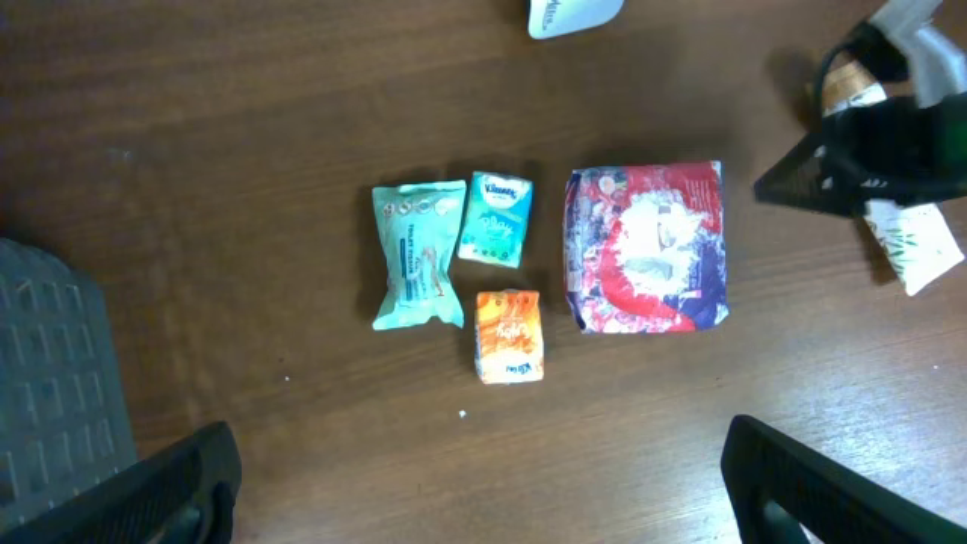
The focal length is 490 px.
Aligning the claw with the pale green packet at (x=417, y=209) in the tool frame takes 5.5 cm to the left and 5.6 cm down.
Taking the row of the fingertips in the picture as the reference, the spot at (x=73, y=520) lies below it.
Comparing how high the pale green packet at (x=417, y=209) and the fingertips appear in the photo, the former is higher.
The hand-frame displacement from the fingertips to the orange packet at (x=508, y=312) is 1.9 cm to the right, 13.6 cm down and 28.0 cm forward.
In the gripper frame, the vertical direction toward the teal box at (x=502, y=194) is down.
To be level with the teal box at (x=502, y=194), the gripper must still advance 32.9 cm.
